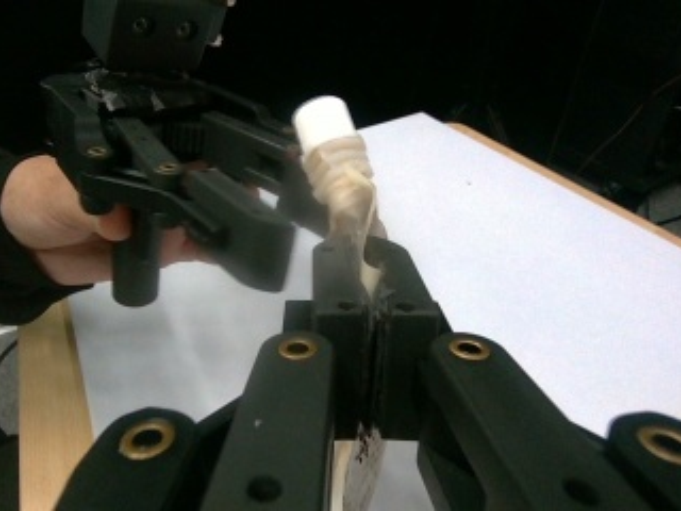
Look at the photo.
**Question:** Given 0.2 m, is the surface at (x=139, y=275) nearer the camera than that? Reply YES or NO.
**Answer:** NO

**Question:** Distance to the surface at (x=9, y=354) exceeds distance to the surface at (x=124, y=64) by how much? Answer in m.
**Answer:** 0.890 m

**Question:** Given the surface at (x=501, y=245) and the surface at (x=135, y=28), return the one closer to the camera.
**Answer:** the surface at (x=135, y=28)

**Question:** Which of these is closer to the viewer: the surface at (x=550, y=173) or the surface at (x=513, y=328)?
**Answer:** the surface at (x=513, y=328)

